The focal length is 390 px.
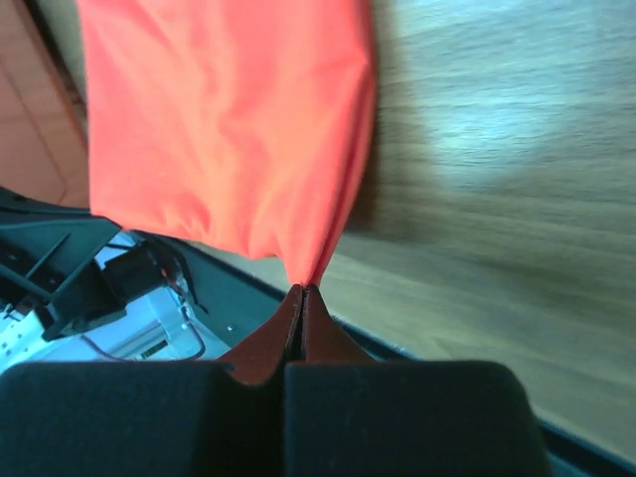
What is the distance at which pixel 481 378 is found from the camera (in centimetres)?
3.3

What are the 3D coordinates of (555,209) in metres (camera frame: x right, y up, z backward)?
(0.067, 0.009, -0.110)

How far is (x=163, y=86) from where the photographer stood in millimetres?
228

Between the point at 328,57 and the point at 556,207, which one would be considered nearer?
the point at 556,207

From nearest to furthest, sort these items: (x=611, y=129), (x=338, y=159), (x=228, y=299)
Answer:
1. (x=611, y=129)
2. (x=338, y=159)
3. (x=228, y=299)

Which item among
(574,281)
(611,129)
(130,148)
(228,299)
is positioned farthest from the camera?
(228,299)

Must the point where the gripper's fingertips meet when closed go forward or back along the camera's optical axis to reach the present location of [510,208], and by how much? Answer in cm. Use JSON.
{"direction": "back", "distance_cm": 2.9}

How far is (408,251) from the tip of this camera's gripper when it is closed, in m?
0.048

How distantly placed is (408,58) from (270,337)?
0.095 metres

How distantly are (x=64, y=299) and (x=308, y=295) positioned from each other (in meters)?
0.417

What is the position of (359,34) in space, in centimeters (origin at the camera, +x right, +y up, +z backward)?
(1.3, 6.7, -12.6)

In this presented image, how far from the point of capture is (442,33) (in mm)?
111

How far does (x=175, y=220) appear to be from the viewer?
24.2 centimetres

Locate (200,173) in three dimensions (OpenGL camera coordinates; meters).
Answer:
(-0.071, 0.039, -0.228)

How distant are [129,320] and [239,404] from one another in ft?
2.774

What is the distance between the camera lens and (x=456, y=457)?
2.9 centimetres

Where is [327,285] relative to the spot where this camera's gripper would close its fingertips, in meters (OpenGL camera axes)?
(0.010, -0.007, -0.080)

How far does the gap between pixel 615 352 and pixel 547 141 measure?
0.068 meters

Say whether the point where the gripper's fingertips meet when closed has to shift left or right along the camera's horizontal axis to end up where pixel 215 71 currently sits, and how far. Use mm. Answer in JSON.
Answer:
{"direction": "left", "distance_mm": 45}

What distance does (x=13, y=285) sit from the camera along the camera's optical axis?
282 millimetres

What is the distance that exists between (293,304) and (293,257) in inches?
1.48

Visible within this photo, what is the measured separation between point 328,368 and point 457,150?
0.109 metres

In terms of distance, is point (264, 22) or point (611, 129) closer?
point (611, 129)

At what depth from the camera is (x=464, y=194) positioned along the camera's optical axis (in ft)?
0.428

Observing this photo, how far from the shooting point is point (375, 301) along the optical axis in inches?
7.87

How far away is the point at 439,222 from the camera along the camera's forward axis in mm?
144

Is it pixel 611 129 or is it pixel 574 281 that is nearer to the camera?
pixel 611 129
